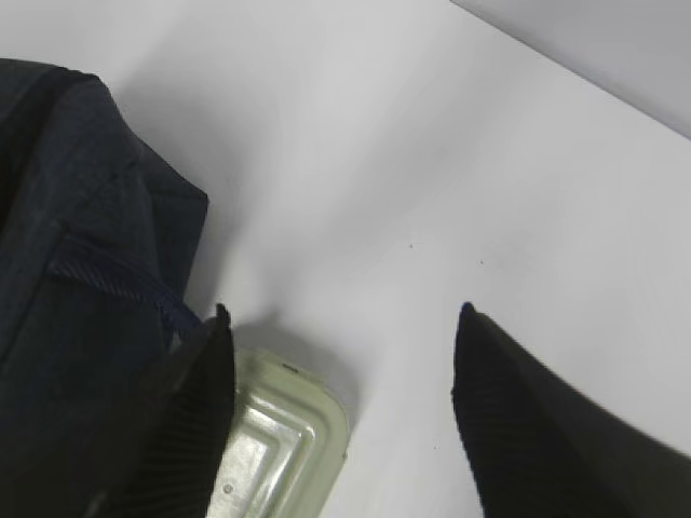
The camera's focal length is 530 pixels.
Depth of the lunch box at pixel 283,433 from the viewer (cm)? 28.6
Need to know: does aligning with the lunch box at pixel 283,433 require a leftward move of the jaws? (yes/no) Yes.
